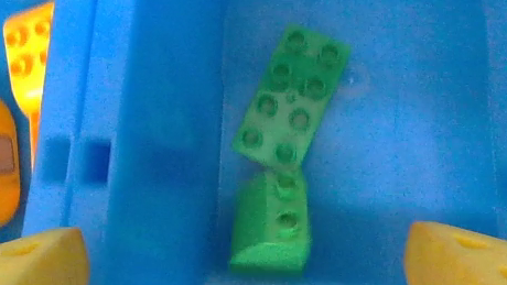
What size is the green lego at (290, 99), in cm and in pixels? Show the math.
Real size ≈ 6.4 cm
Edges: (261, 163), (321, 35)
Apparent size = sqrt((321 - 261)^2 + (163 - 35)^2) = 141 px
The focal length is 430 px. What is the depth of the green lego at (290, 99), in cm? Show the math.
Distance from the camera = focal length * real size / apparent size = 430 * 6.4 / 141 = 19.5 cm
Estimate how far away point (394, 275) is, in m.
0.18
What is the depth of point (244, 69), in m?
0.22
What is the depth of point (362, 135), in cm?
20.0
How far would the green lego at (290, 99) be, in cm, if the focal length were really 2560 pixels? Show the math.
Distance from the camera = focal length * real size / apparent size = 2560 * 6.4 / 141 = 116.2 cm
